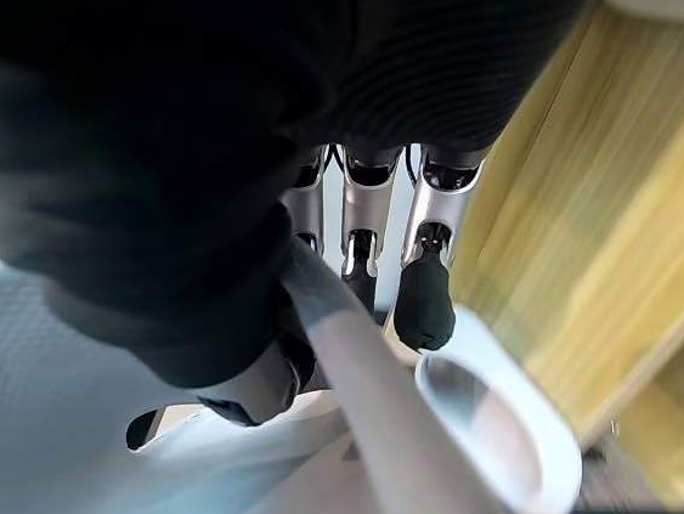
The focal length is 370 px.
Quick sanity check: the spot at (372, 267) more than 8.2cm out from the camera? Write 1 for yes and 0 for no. 1
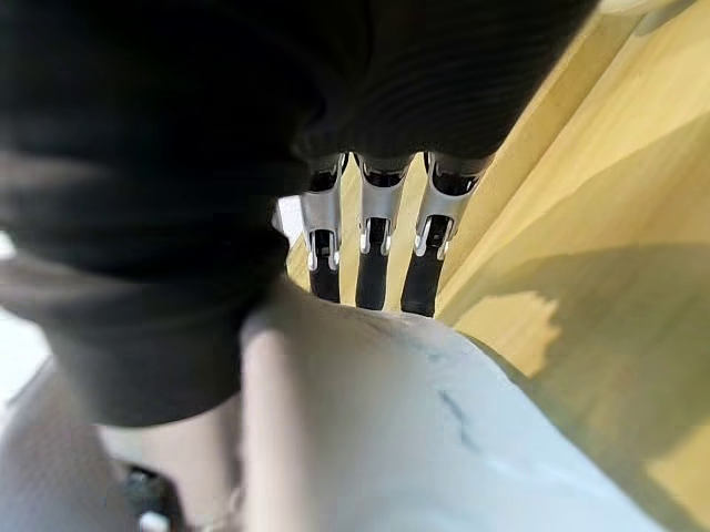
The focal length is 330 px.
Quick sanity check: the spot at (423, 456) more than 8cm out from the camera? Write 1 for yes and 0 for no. 0
